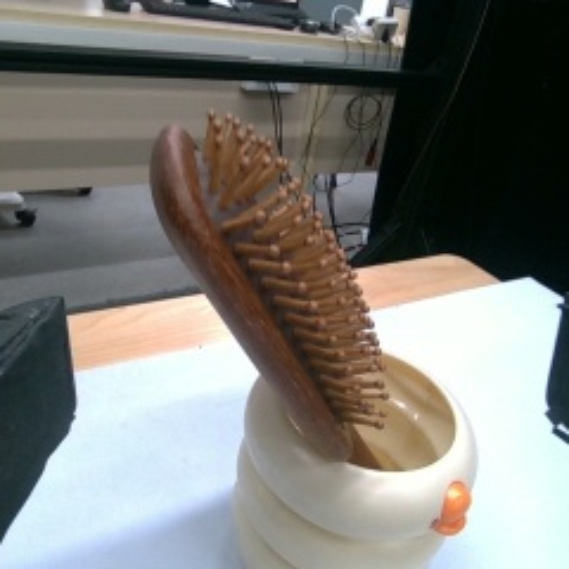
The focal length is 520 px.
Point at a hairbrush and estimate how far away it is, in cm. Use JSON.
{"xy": [264, 259], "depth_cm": 13.9}
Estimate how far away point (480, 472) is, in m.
0.328
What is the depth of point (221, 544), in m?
0.264
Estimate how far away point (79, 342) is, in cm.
41.0
